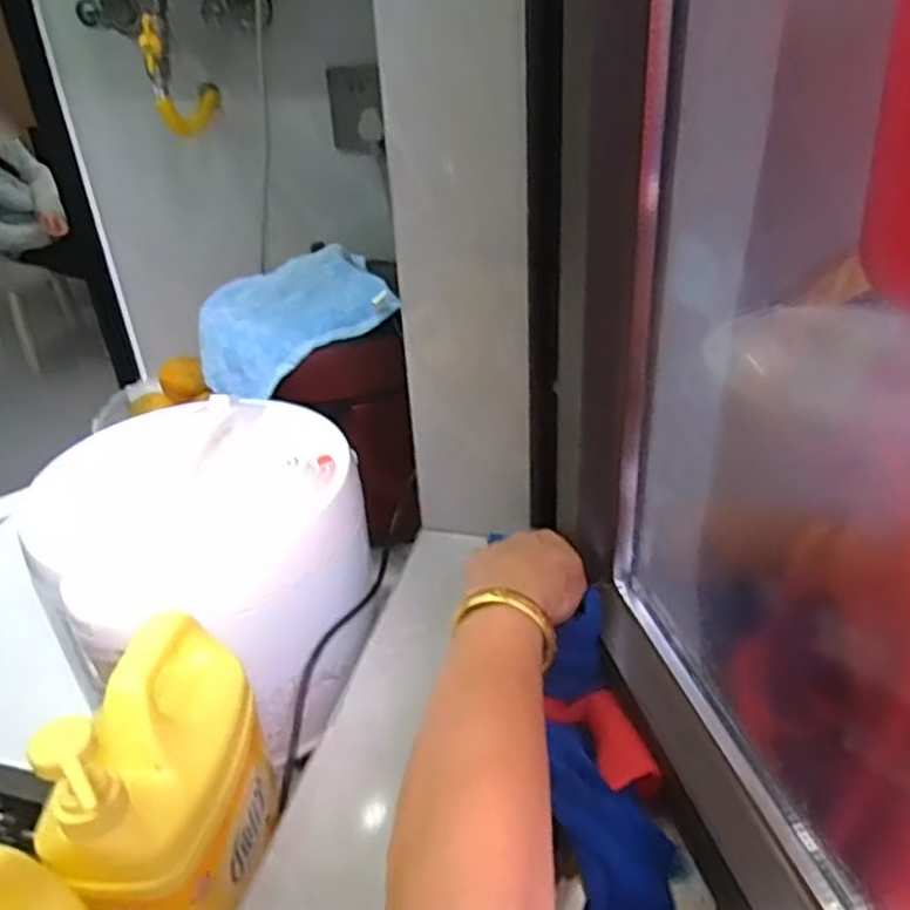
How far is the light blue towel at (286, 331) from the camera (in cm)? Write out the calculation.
Edge pixels: (211, 390), (382, 277)
Real size ≈ 21.5 cm
Size in the image = √((382 - 211)² + (390 - 277)²) = 205 px
Focal length ≈ 750 px
Depth = focal length × real size / size in the image = 750 × 21.5 / 205 = 78.7 cm
